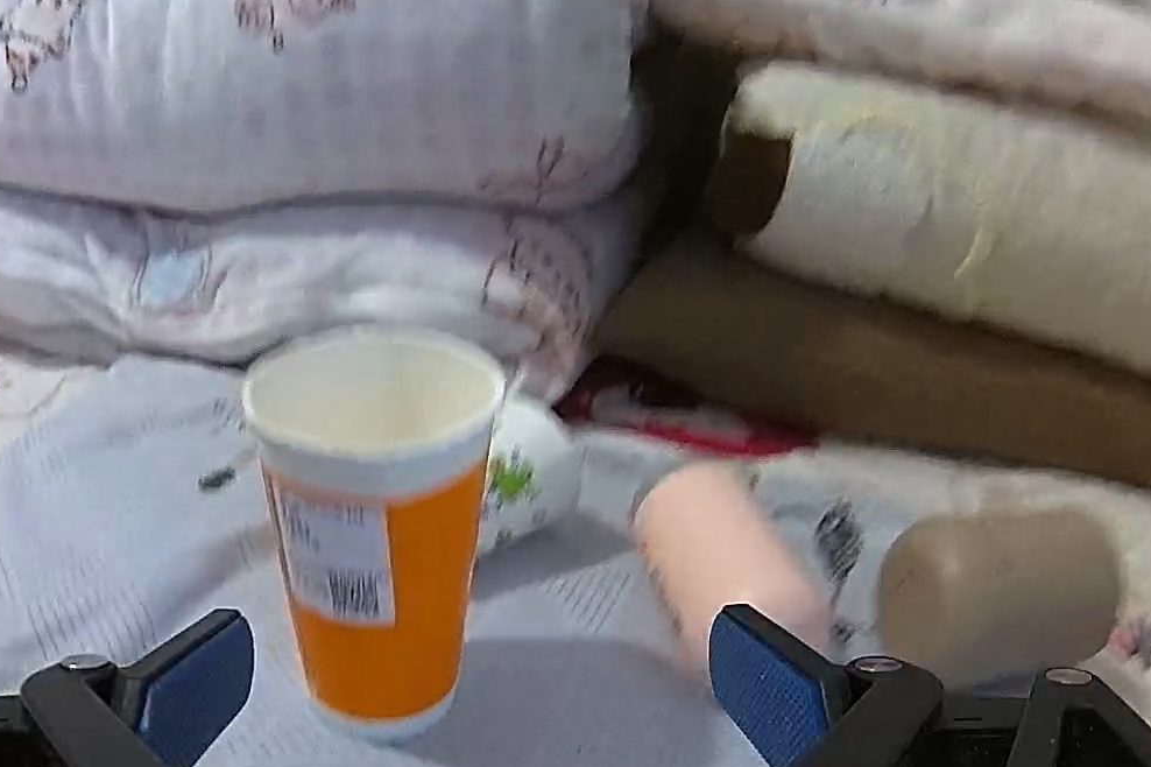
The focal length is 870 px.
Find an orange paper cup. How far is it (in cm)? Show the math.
Location: (368, 423)
Edge pixels: (321, 710), (384, 328)
Apparent size = sqrt((384 - 321)^2 + (710 - 328)^2) = 387 px
Real size: about 14.4 cm
Distance from the camera = focal length * real size / apparent size = 870 * 14.4 / 387 = 32.4 cm
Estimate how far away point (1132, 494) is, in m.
0.506
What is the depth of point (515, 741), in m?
0.316
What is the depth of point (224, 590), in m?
0.386
